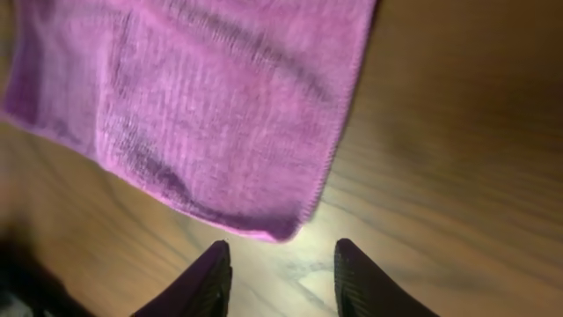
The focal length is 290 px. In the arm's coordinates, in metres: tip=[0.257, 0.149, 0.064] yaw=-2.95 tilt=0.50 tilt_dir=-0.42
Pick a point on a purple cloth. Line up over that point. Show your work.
Purple cloth: at (190, 89)
Going straight down, the gripper lands at: (333, 200)
Error right in the image ≈ -0.097 m
Error up in the image ≈ 0.065 m
Image right, in the arm's axes = (cos(yaw), sin(yaw)) = (cos(-2.95), sin(-2.95)) = (-0.982, -0.190)
Image up, in the arm's axes = (-sin(yaw), cos(yaw)) = (0.190, -0.982)
Move = error right * image right + error up * image up = -0.097 * (-0.982, -0.190) + 0.065 * (0.190, -0.982) = (0.108, -0.045) m
Target = tip + move = (0.257, 0.149) + (0.108, -0.045) = (0.365, 0.104) m
Length of the move = sqrt(0.108^2 + (-0.045)^2) = 0.117 m
Lined up before moving (within 0.02 m)? 0.117 >= 0.02, so no
